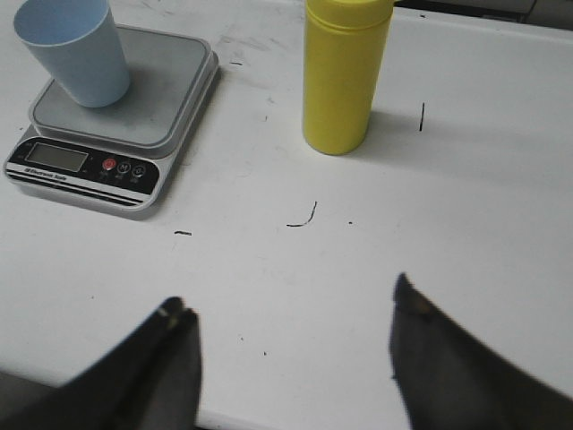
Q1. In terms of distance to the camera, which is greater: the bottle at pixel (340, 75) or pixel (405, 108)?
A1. Pixel (405, 108) is more distant.

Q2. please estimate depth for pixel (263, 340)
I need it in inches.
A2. Estimated at 13.5 inches.

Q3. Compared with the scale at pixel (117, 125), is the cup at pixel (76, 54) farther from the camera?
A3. nope

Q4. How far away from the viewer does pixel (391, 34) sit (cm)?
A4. Estimated at 51.4 centimeters.

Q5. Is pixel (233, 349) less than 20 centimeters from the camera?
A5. yep

